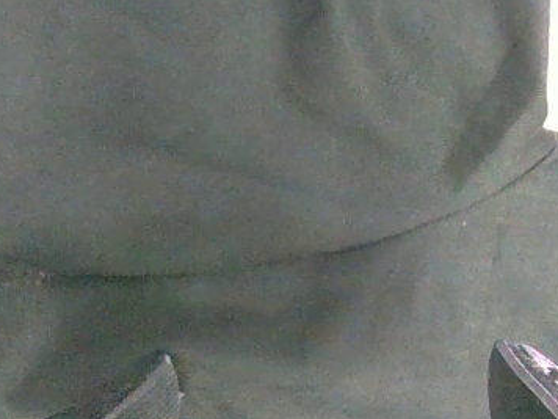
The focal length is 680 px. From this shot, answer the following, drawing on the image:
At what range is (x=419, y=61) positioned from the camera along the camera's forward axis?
16.2 centimetres

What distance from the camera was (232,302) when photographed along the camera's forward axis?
160 millimetres

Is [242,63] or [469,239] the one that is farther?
[469,239]

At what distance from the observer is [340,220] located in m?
0.161

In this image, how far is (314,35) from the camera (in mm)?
148

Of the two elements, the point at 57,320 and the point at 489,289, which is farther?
the point at 489,289

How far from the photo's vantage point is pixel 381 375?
172 mm

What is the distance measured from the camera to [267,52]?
0.477 ft

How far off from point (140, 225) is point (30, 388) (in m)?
0.045

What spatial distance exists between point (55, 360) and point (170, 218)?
41 millimetres

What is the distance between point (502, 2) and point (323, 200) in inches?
2.59

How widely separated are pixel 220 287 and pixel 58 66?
0.193ft

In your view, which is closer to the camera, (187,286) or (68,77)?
(68,77)

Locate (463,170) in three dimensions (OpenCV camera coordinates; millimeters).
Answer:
(47, -10, 169)

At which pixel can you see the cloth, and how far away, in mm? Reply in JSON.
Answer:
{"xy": [135, 134], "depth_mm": 143}

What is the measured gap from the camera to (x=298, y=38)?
0.482 feet

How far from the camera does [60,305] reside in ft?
0.495

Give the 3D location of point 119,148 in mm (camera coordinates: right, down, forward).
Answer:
(-32, -12, 143)
